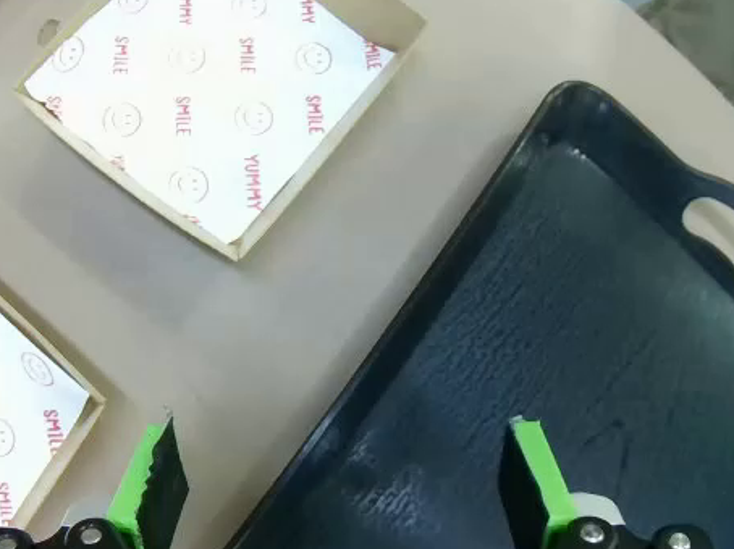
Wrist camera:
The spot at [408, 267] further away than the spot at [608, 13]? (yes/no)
no
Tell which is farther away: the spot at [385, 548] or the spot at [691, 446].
the spot at [691, 446]
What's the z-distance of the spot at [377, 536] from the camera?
236 mm
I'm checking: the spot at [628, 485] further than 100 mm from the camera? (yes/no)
yes
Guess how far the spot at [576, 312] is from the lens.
273 mm
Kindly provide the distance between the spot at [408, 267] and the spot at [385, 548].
126 mm
